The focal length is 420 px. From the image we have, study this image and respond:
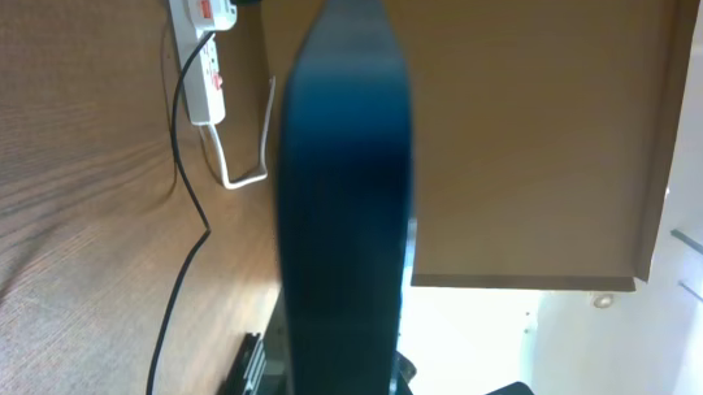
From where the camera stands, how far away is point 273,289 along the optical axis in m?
0.82

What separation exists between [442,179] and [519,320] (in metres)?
2.15

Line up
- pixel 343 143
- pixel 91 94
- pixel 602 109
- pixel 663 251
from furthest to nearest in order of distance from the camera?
pixel 663 251 > pixel 602 109 > pixel 91 94 > pixel 343 143

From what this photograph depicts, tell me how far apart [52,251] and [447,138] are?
71.7 centimetres

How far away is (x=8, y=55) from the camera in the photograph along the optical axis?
248 millimetres

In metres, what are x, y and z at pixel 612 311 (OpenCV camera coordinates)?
(1.642, 0.715, 2.609)

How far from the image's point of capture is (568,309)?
262.3cm

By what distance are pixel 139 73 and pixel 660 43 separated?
2.890 ft

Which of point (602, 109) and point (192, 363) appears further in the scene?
point (602, 109)

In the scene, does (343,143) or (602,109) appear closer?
(343,143)

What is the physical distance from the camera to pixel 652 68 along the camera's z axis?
0.79m

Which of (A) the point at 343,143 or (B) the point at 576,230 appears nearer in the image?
(A) the point at 343,143

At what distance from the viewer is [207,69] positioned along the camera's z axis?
1.570 feet

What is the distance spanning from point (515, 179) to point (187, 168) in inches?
25.67

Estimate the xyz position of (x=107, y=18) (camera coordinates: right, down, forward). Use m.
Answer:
(-0.197, -0.144, 0.341)

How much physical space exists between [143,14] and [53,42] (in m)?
0.13

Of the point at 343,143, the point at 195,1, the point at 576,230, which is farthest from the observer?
the point at 576,230

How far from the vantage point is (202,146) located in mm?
516

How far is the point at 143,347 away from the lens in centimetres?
36.7

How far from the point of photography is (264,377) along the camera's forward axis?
628 mm

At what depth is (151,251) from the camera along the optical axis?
1.277 ft

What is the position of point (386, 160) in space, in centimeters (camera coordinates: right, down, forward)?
(0.4, -0.4, 5.0)

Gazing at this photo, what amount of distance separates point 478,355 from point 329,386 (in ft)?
9.75
